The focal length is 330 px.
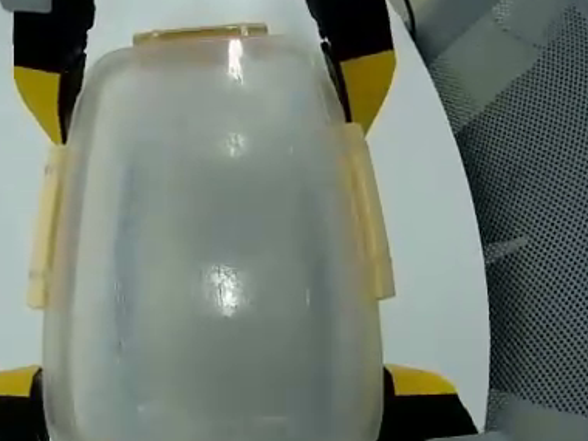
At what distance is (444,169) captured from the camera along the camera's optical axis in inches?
8.15

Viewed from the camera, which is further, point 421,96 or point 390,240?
point 421,96

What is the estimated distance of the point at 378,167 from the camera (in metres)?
0.20

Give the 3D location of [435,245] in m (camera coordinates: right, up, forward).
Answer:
(0.087, -0.015, 0.187)

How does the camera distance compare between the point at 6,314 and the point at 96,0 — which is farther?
the point at 96,0

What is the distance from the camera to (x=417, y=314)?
6.72 inches

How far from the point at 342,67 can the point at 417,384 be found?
0.354 feet

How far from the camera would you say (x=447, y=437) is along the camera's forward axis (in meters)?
0.07

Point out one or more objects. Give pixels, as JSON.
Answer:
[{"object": "container", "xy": [214, 262]}]

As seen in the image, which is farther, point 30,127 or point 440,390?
point 30,127

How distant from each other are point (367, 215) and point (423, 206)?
10.0 cm

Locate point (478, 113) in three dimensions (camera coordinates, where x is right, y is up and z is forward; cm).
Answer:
(16.3, 8.8, 23.8)

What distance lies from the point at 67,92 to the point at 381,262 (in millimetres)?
131

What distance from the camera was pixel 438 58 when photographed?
0.26m

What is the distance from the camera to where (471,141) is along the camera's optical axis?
0.25 m

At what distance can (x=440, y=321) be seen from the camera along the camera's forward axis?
0.17 meters

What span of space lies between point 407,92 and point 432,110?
0.02 meters

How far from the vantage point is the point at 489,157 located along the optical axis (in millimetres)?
235
